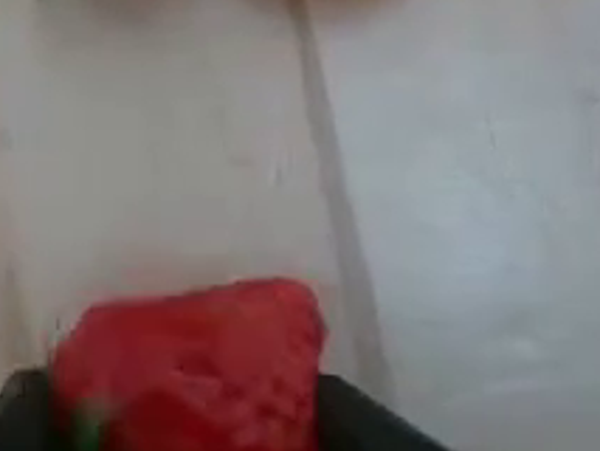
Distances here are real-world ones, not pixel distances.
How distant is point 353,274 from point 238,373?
0.096 ft

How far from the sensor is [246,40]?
0.123 m

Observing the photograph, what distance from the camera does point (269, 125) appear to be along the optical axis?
121 millimetres

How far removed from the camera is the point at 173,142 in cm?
12.0

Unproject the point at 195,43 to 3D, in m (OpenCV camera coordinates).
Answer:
(-0.014, -0.024, 0.122)

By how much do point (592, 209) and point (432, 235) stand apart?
0.020 metres

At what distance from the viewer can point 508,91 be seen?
125 mm

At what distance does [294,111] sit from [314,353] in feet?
0.110

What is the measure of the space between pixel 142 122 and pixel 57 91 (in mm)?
12

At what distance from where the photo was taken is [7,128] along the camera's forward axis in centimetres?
11.8

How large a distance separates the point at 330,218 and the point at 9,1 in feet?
0.171

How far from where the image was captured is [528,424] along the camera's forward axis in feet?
0.392

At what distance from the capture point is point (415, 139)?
123 millimetres

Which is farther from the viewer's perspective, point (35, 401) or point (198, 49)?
point (198, 49)

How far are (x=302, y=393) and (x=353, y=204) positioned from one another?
3.1 centimetres

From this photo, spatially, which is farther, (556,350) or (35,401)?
(556,350)

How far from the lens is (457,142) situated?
123 millimetres

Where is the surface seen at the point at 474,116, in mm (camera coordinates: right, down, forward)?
(21, -14, 124)

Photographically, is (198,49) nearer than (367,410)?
No

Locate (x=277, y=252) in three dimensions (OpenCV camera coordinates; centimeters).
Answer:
(-0.3, 0.3, 11.9)

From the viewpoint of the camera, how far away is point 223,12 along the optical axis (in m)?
0.123
